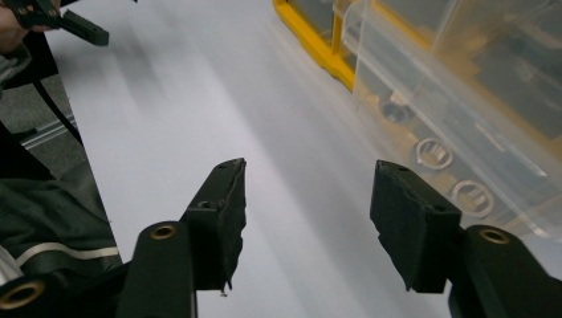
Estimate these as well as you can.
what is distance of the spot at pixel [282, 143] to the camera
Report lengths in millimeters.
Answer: Roughly 326 mm
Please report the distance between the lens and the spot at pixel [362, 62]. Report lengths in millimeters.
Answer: Roughly 288 mm
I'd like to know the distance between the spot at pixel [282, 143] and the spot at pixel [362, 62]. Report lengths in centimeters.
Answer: Roughly 11.8 cm
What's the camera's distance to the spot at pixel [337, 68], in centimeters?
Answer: Roughly 34.2 cm
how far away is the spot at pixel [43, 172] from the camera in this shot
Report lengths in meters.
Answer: Roughly 0.548 m
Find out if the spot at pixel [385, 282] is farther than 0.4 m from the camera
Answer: No
